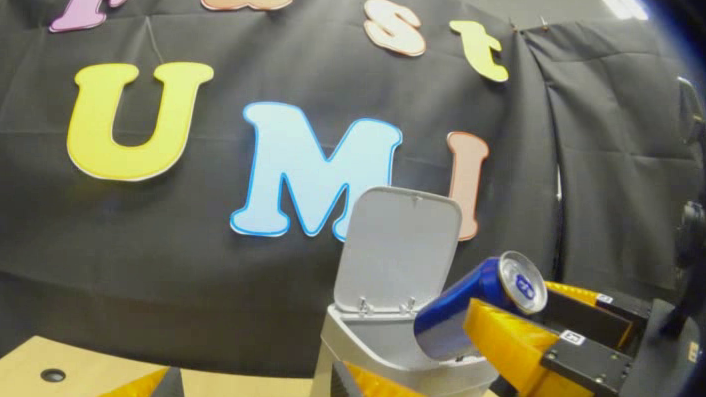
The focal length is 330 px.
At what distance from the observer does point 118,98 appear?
1.879 ft

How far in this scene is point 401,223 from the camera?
20.04 inches

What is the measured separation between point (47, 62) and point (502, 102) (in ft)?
4.613

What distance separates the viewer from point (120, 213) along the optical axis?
0.566 m

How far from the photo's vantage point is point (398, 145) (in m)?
0.829

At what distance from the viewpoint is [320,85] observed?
2.500 ft

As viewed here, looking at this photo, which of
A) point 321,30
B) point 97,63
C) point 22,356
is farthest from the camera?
point 321,30

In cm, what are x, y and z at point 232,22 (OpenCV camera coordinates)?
(-26.3, -53.9, 68.6)

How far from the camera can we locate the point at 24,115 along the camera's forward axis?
18.21 inches

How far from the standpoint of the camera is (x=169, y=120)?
2.030 feet

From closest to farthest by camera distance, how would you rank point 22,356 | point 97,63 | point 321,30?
point 22,356
point 97,63
point 321,30

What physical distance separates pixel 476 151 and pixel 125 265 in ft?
3.305

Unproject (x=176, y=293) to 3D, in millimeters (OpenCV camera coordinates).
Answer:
(-385, 241, 604)

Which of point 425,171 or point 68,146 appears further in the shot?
point 425,171

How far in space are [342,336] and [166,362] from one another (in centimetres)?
53.5

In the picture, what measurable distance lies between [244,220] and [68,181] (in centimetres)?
44.1

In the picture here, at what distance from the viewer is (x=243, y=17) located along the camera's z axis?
69.8 cm

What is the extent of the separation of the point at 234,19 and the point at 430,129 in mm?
617

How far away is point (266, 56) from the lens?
2.343 ft

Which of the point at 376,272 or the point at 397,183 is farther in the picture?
the point at 397,183

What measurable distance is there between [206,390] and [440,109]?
1.014 metres

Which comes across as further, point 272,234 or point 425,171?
point 425,171

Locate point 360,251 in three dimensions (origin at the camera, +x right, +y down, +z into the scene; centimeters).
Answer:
(1.3, 9.0, 48.4)
